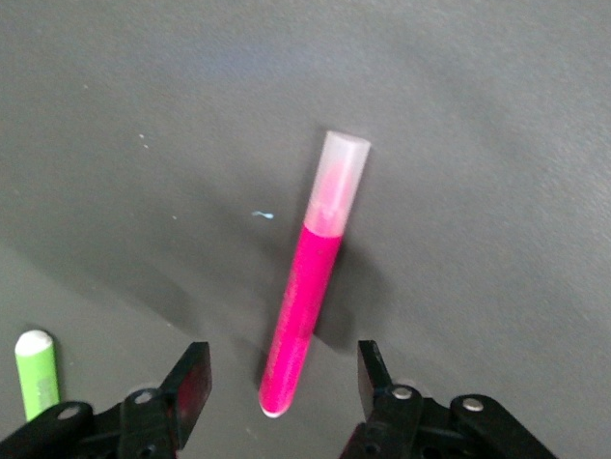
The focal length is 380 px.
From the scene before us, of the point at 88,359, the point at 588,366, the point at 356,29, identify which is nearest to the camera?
the point at 356,29

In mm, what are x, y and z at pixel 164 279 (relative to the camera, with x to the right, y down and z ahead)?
(-64, 23, 169)

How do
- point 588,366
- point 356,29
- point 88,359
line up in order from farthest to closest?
point 88,359 → point 588,366 → point 356,29

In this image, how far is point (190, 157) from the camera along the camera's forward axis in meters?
0.147

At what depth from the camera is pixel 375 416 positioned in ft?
0.323

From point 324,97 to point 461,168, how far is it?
0.054m

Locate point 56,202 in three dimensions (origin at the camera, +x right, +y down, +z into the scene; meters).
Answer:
(-0.111, -0.012, 0.166)

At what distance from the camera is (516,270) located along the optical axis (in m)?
0.138

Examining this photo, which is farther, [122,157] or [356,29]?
[122,157]

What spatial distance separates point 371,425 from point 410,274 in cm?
6.8

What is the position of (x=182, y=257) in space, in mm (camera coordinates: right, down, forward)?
(-53, 12, 163)

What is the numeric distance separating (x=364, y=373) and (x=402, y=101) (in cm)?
9.7

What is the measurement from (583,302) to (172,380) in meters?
0.151

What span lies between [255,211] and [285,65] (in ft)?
0.180

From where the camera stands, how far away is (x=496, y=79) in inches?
4.65

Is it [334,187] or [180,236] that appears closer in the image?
[334,187]

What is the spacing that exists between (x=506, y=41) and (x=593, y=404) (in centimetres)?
14.6

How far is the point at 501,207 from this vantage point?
13.1 cm

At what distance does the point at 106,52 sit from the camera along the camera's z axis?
0.138 m

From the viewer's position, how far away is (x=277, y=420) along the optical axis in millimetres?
187

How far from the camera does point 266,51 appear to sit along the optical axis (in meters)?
0.128

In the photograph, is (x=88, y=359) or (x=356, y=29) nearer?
(x=356, y=29)

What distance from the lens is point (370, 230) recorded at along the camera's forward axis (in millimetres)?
143
